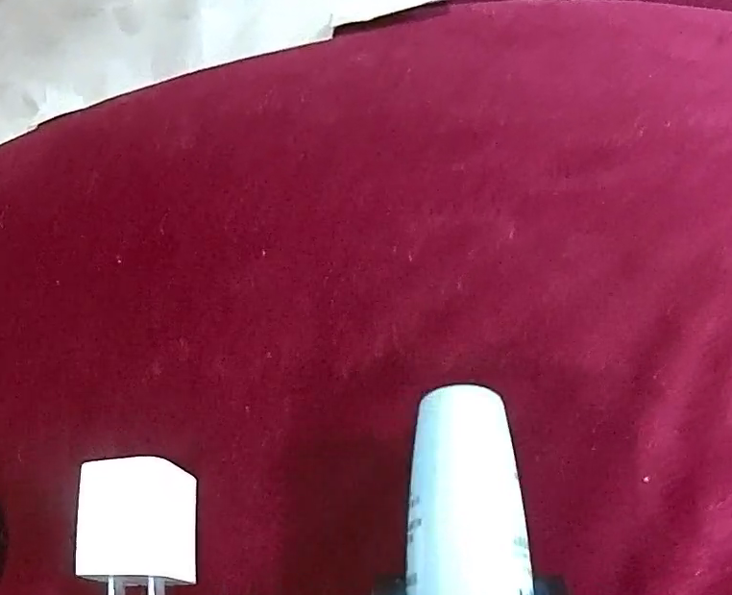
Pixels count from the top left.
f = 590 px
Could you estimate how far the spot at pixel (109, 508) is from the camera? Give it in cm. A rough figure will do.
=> 13 cm
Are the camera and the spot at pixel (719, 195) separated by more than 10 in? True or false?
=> false
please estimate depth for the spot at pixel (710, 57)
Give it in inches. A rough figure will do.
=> 10 in
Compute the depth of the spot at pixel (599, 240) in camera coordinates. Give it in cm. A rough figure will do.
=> 18 cm
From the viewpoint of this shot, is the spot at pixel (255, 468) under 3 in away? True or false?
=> false
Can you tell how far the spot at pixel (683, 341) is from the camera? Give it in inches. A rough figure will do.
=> 6 in
